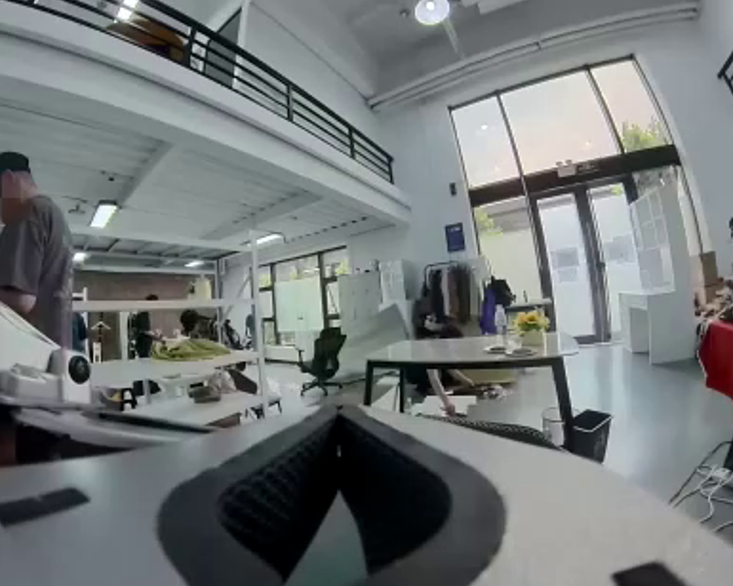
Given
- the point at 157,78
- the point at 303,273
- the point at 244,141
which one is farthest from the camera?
the point at 303,273

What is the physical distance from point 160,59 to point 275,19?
2.90m

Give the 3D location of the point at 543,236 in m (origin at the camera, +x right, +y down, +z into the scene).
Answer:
(2.886, -0.857, 4.278)

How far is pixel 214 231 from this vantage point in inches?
190.84

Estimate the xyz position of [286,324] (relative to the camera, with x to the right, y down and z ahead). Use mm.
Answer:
(-1955, 794, 6895)

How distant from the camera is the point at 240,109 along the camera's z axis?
194.4 cm

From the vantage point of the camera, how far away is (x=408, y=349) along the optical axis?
1916 mm

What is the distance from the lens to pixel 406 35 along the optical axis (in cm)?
422.5

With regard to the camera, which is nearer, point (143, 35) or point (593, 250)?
point (143, 35)

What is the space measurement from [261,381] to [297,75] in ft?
13.46

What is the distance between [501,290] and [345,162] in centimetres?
284.1

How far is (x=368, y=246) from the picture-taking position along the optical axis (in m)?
5.60

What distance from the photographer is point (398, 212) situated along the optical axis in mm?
4721

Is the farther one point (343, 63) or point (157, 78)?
point (343, 63)

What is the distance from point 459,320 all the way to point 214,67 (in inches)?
181.80

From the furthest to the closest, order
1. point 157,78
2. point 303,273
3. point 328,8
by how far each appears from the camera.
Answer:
1. point 303,273
2. point 328,8
3. point 157,78

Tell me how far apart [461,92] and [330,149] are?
3.38 m

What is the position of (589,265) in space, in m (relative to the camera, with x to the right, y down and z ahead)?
(3.468, -0.359, 3.922)

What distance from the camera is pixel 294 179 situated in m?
2.78

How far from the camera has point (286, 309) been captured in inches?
271.69

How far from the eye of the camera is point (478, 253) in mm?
4634

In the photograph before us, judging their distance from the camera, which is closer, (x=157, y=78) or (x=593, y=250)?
(x=157, y=78)

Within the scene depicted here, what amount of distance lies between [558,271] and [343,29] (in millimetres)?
5568
